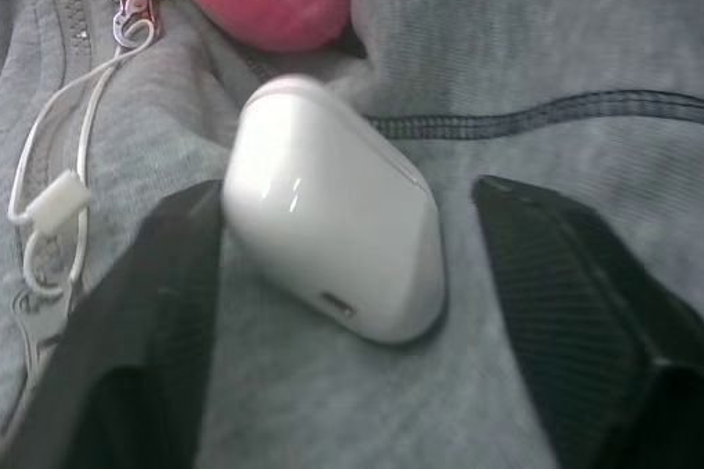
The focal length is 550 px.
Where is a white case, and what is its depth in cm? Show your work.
Location: (334, 206)
Edges: (238, 129), (441, 311)
Apparent size = √((441 - 238)² + (311 - 129)²) = 273 px
Actual size ≈ 5.1 cm
Distance from the camera = focal length · actual size / apparent size = 550 · 5.1 / 273 = 10.3 cm
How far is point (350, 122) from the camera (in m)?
0.102
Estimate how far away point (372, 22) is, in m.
0.118
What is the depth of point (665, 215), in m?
0.089
